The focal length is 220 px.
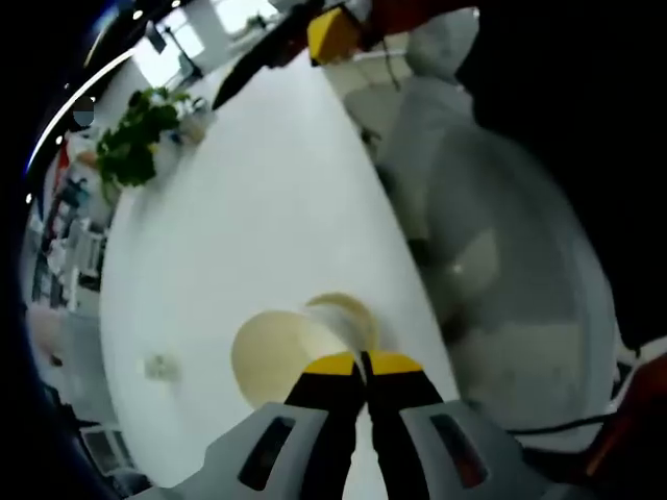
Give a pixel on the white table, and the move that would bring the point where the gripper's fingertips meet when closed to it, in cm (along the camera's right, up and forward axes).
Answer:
(250, 219), offset (-17.4, 11.2, 21.1)

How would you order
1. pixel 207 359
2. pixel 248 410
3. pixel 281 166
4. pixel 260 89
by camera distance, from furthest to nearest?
pixel 260 89, pixel 281 166, pixel 207 359, pixel 248 410

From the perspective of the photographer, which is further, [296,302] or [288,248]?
[288,248]

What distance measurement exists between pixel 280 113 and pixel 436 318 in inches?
21.21

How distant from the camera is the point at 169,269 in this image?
0.348 metres

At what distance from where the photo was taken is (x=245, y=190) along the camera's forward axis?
1.185 ft

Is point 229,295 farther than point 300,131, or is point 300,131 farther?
point 300,131

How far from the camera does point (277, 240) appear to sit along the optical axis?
1.023 ft

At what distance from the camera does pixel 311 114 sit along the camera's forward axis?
404mm

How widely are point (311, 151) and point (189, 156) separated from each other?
459 mm

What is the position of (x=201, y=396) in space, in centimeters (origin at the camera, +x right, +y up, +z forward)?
(-26.7, -24.0, 25.2)

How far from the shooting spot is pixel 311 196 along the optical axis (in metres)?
0.325

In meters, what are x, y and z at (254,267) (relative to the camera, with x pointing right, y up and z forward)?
(-0.152, -0.016, 0.305)

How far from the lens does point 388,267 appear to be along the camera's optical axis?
270 mm

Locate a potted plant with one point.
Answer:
[136, 141]

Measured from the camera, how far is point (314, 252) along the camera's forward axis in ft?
0.966

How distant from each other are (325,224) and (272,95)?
1.652 feet

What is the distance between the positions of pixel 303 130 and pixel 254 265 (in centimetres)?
28.1

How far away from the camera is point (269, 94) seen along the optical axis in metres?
0.492
